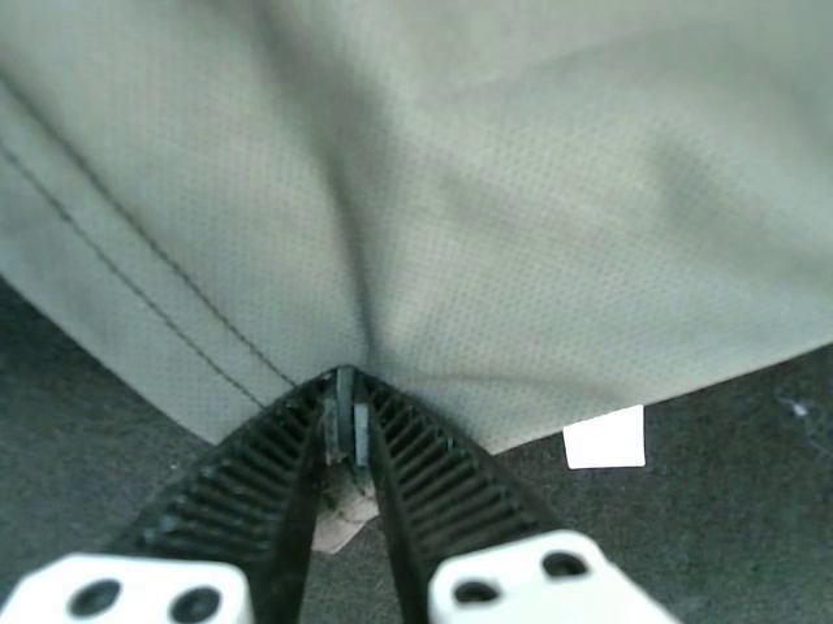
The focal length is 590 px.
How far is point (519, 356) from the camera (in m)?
0.129
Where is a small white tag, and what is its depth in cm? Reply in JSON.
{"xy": [605, 438], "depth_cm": 12.8}
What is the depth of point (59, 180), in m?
0.122
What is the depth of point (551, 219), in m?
0.123
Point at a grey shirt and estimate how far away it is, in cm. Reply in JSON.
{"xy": [521, 234], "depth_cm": 12.5}
